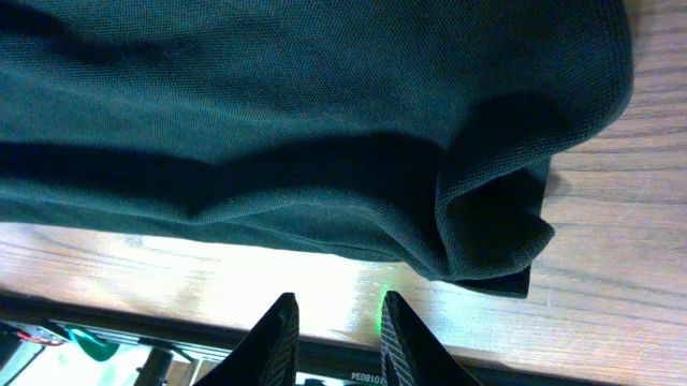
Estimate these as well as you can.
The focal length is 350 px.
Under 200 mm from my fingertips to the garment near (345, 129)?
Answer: yep
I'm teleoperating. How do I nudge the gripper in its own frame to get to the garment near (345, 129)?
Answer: right by 2 mm, up by 39 mm, forward by 54 mm
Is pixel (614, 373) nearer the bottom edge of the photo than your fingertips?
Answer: yep
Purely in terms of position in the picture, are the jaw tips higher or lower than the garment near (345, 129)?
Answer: lower
